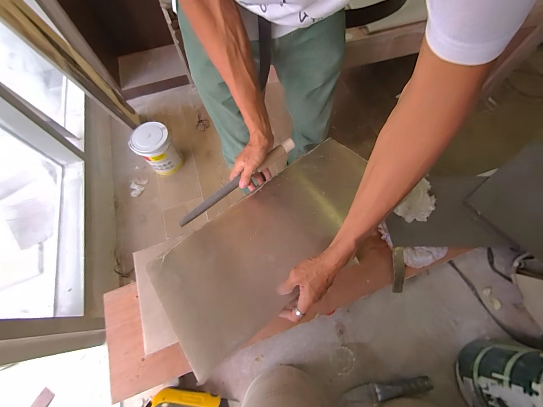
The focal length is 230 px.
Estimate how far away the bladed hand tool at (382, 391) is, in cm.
53.6
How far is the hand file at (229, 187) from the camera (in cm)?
52.5
